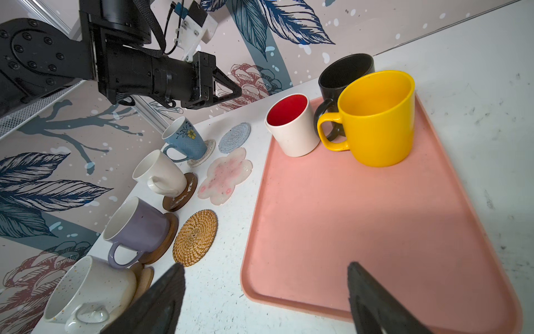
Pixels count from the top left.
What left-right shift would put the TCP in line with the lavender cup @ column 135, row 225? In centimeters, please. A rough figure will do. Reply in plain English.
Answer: The horizontal offset in the image from the tool tip to the lavender cup @ column 135, row 225 is 24 centimeters to the left.
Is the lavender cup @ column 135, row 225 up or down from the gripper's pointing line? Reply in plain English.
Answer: In gripper coordinates, pointing straight at the lavender cup @ column 135, row 225 requires the gripper to move down.
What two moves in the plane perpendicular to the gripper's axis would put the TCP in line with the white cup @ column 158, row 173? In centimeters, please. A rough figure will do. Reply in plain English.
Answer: The sideways and vertical offset from the gripper's axis to the white cup @ column 158, row 173 is 24 centimeters to the left and 12 centimeters down.
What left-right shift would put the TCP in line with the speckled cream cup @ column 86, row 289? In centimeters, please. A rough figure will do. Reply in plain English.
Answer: The horizontal offset in the image from the tool tip to the speckled cream cup @ column 86, row 289 is 28 centimeters to the left.
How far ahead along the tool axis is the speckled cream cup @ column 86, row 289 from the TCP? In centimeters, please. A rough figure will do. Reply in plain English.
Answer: In the pointing direction, the distance still to close between the jaws and the speckled cream cup @ column 86, row 289 is 12 centimeters.
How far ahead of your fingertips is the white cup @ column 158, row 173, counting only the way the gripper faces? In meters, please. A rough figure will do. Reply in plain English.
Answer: Counting only the direction the gripper points, the white cup @ column 158, row 173 is ahead of the jaw tips by 0.31 meters.
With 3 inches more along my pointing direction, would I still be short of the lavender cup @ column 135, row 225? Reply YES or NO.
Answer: YES
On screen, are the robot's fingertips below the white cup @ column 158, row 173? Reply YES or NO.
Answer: YES.
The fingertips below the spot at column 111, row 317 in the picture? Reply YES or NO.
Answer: NO.
